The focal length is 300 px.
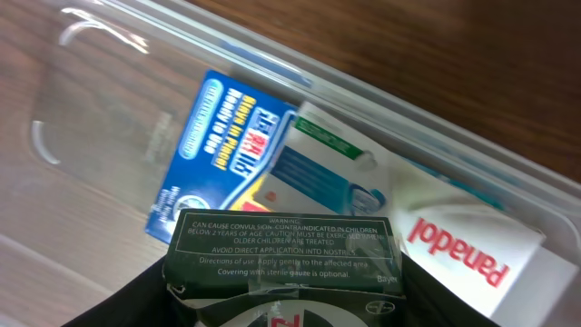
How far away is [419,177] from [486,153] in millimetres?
88

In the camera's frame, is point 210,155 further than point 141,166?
No

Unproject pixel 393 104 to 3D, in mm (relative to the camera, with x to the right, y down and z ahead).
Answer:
(64, -35, 179)

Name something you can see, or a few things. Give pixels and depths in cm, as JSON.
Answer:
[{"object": "dark green cardboard box", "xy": [286, 245], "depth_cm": 7.8}, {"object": "blue printed packet", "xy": [213, 149], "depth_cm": 15.2}, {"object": "white Panadol carton", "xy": [463, 250], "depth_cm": 12.2}]

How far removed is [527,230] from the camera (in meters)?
0.122

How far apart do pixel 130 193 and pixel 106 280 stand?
6.8cm

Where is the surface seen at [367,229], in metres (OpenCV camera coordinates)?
(0.022, 0.019, 0.082)

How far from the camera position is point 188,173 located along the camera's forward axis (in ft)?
0.513

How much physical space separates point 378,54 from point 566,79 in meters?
0.109

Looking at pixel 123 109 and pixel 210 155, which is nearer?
pixel 210 155

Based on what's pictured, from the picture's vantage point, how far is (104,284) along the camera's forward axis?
212 mm

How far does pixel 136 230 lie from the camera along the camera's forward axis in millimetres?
204

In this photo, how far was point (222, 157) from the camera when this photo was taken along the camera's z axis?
15.2 cm

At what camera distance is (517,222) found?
12.1 cm

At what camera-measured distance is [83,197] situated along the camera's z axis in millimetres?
205

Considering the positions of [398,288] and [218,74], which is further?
[218,74]

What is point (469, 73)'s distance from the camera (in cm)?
17.3

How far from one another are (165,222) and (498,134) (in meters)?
0.202
